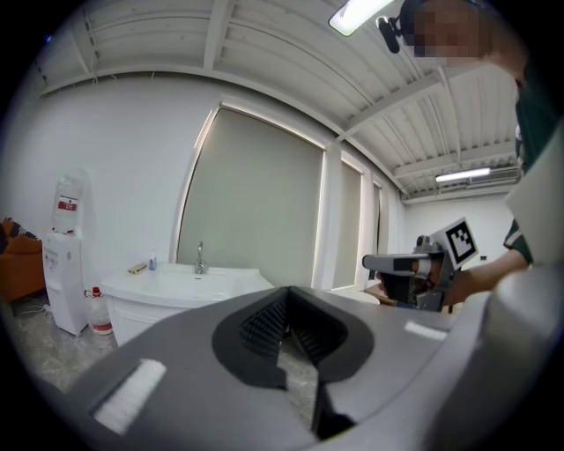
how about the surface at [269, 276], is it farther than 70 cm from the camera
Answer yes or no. Yes.
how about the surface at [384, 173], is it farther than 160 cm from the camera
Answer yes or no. Yes.
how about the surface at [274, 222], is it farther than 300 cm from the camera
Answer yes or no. No.
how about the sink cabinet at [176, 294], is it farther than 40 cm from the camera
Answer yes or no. Yes.
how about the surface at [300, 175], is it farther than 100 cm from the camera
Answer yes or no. Yes.
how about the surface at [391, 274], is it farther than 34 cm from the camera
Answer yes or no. No.
